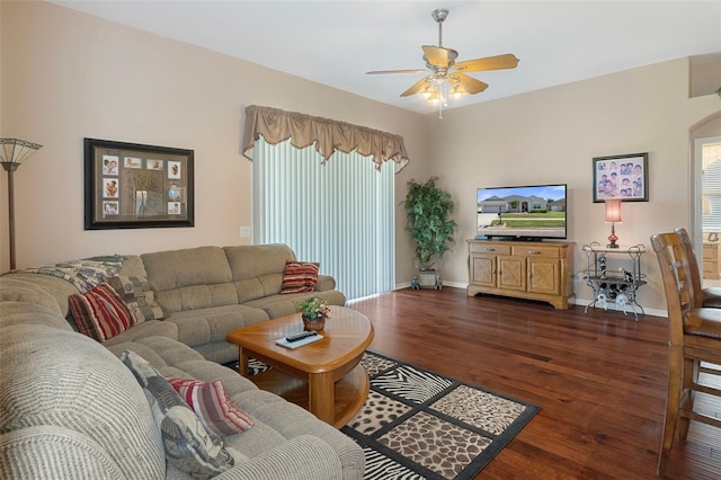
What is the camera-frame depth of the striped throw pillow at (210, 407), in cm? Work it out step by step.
Edge pixels: (167, 379), (253, 426)
Physical size across the line of sight ≈ 35.8 cm
Size in the image = sqrt((253 - 167)^2 + (426 - 379)^2) = 98 px
Focal length ≈ 380 px
Distance from the camera = focal length * physical size / size in the image = 380 * 35.8 / 98 = 138.8 cm
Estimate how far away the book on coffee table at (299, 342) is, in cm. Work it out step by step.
Edge pixels: (275, 343), (323, 338)
Physical size across the line of sight ≈ 30.5 cm
Size in the image = sqrt((323 - 275)^2 + (343 - 338)^2) = 48 px
Distance from the camera = focal length * physical size / size in the image = 380 * 30.5 / 48 = 241.5 cm
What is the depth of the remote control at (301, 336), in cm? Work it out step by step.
Edge pixels: (286, 341), (317, 331)
Physical size across the line of sight ≈ 21.1 cm
Size in the image = sqrt((317 - 286)^2 + (341 - 331)^2) = 33 px
Distance from the camera = focal length * physical size / size in the image = 380 * 21.1 / 33 = 243.0 cm
